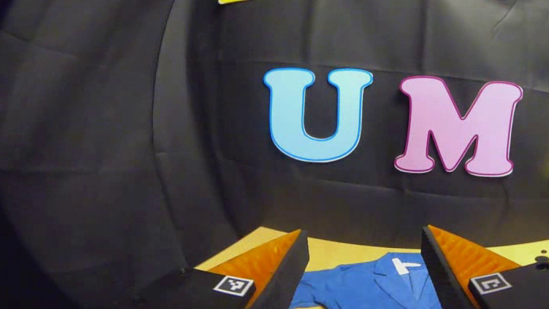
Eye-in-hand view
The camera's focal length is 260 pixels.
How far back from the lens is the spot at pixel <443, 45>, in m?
Looks like 0.512 meters.
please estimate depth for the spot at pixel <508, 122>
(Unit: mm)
About 462 millimeters.
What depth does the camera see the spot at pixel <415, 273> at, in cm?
It's 57.6 centimeters away.
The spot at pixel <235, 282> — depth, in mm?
That's 89 millimeters.
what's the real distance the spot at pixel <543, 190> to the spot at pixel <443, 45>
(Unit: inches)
roughly 24.8 inches
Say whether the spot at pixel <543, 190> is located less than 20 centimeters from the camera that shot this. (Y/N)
N
